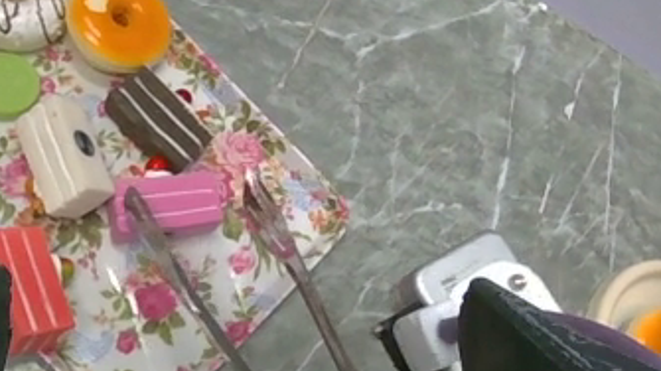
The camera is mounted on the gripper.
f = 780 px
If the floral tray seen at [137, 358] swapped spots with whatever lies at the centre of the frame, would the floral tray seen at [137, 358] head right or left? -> Right.
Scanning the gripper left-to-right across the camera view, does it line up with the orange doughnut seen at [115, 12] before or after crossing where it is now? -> Before.
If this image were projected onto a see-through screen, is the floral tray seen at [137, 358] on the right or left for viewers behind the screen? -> Right.
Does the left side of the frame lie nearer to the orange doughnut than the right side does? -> Yes.
